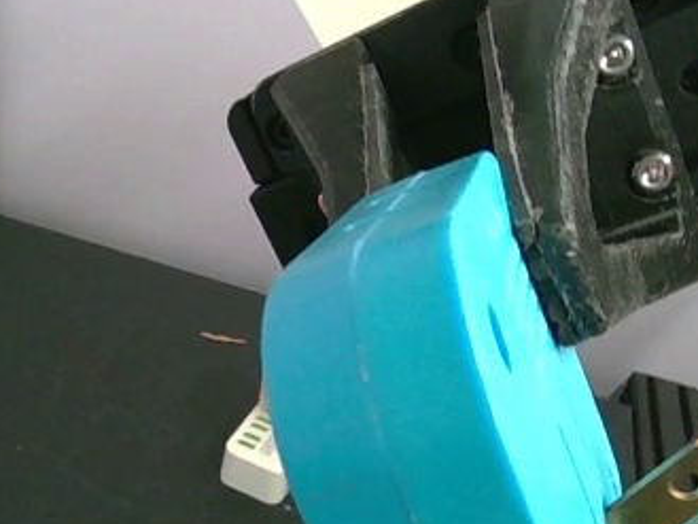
Question: Determine whether pixel (514,319) is located at a distance greater than 0.1 meters from the camera.
Answer: no

Question: Determine whether pixel (554,510) is located at a distance greater than 0.04 meters from the camera.
Answer: yes

Question: Determine whether pixel (1,60) is located at a distance greater than 1.9 meters from the camera.
Answer: no

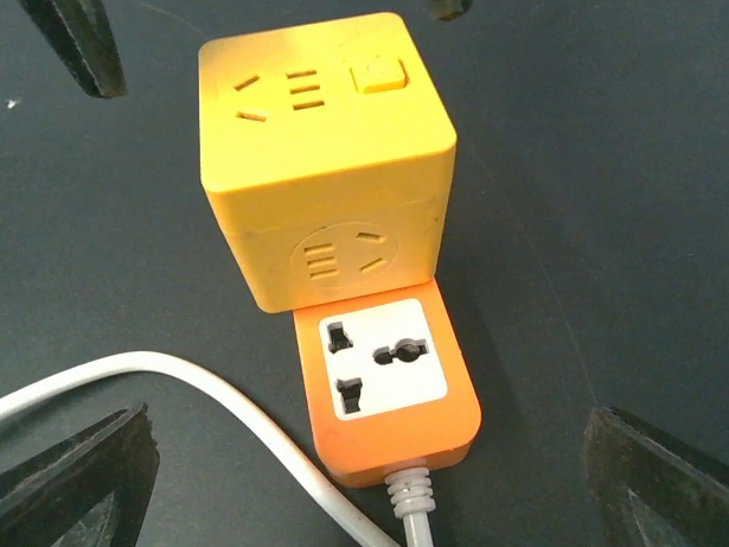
Question: Determine whether pixel (167,446) is located at a distance greater than 0.3 meters from the camera.
Answer: no

Question: Determine whether pixel (0,256) is located at a distance greater than 0.35 meters from the camera.
Answer: no

Question: Determine whether pixel (100,56) is located at a distance greater than 0.05 meters from the camera.
Answer: yes

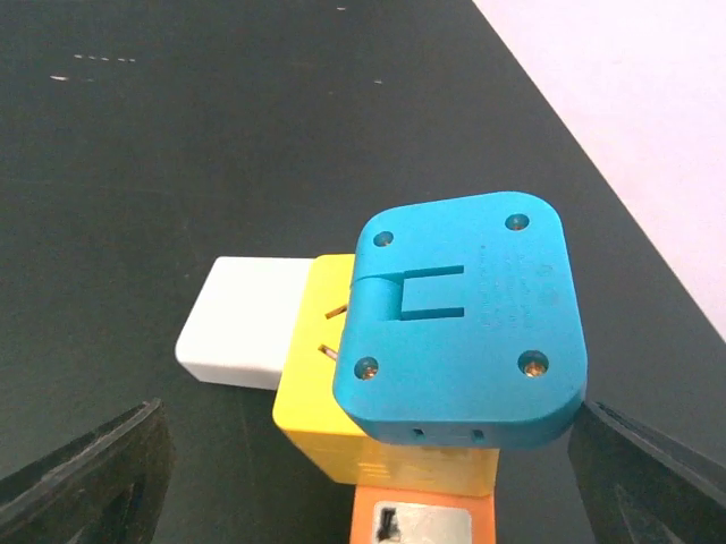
Question: Determine whether pixel (231,500) is located at a distance greater than 0.07 meters from the camera.
Answer: yes

Question: Determine whether pixel (412,229) is located at a distance greater than 0.05 meters from the camera.
Answer: yes

Question: Determine whether pixel (353,137) is located at a distance greater than 0.2 meters from the camera.
Answer: yes

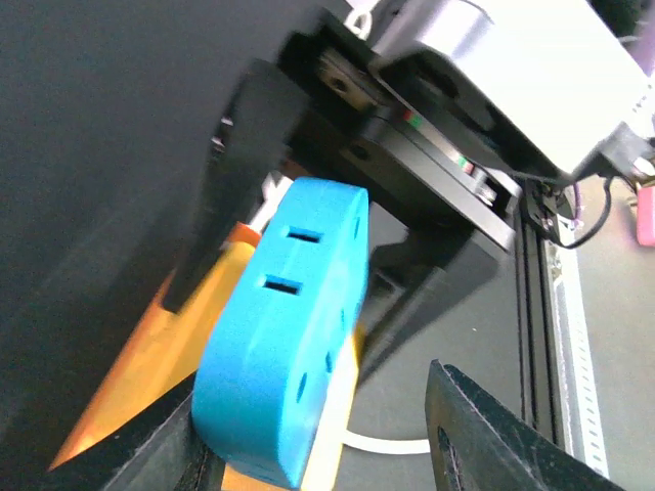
Question: Determine whether pixel (144,333) is located at a distance greater than 0.2 meters from the camera.
Answer: no

Question: Determine whether pixel (198,102) is located at a distance greater than 0.1 meters from the camera.
Answer: yes

Question: Determine whether pixel (131,405) is located at a distance greater than 0.06 meters from the camera.
Answer: yes

